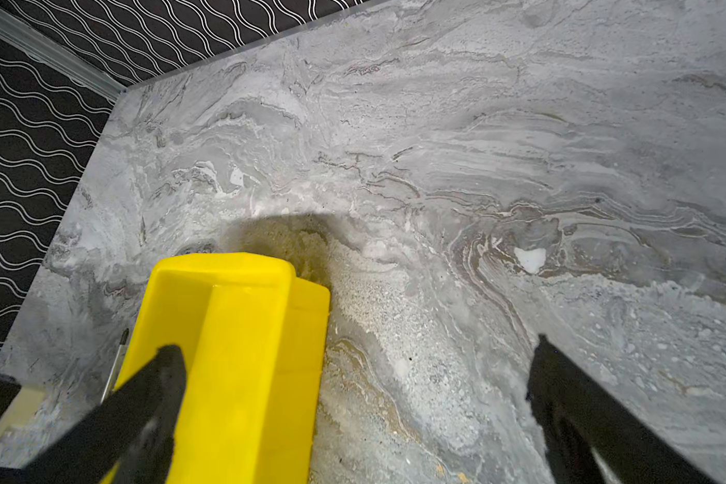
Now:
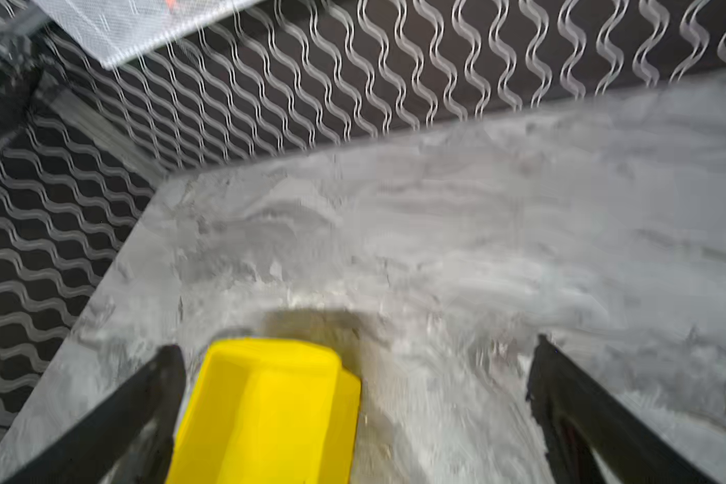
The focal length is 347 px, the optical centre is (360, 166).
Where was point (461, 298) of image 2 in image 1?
[446, 188]
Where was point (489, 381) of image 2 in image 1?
[479, 280]
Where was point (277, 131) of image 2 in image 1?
[229, 17]
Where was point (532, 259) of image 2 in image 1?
[537, 131]
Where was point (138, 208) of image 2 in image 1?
[97, 127]
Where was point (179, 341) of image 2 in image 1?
[144, 261]
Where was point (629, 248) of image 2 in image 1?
[671, 102]
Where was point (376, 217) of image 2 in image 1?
[346, 105]
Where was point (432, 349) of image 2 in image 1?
[411, 249]
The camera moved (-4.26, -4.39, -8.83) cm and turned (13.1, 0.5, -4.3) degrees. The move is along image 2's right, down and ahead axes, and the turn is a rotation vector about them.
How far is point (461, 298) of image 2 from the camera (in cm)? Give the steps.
Match in image 1: (446, 188)
Lens distortion: small, but non-square pixels can throw off triangulation
Estimated depth ≈ 38.9 cm
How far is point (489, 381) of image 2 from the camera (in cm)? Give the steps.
Match in image 1: (479, 280)
Lens distortion: small, but non-square pixels can throw off triangulation
Estimated depth ≈ 33.1 cm
